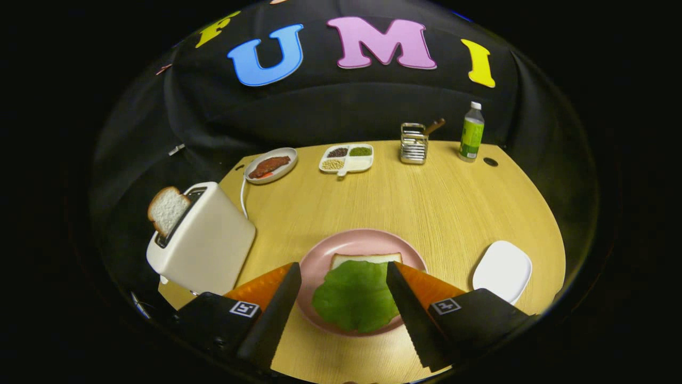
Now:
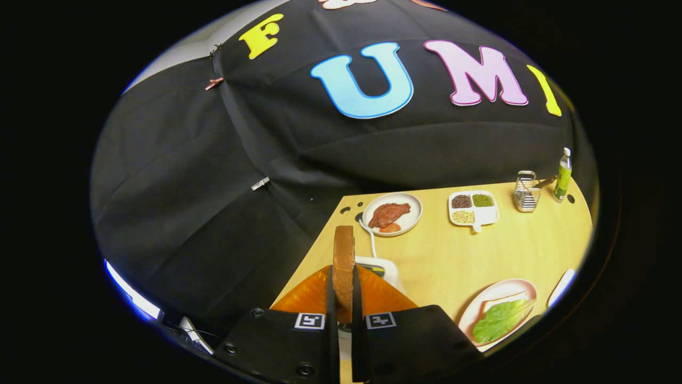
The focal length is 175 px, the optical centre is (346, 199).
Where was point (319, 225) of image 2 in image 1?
hidden
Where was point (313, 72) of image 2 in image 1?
[229, 54]
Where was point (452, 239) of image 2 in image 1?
[316, 185]
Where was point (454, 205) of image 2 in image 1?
[329, 155]
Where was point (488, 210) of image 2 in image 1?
[362, 159]
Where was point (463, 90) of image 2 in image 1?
[352, 55]
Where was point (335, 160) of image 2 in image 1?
[235, 125]
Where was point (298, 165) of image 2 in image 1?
[208, 131]
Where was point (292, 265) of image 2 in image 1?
hidden
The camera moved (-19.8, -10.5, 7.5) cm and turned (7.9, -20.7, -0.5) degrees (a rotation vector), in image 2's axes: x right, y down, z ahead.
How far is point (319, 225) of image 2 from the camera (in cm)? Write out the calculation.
Same point in image 1: hidden, so can't triangulate
Estimated depth ≈ 94.3 cm
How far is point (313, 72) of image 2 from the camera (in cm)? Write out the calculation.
Same point in image 1: (229, 54)
Lens distortion: too large to triangulate
Estimated depth ≈ 46.1 cm
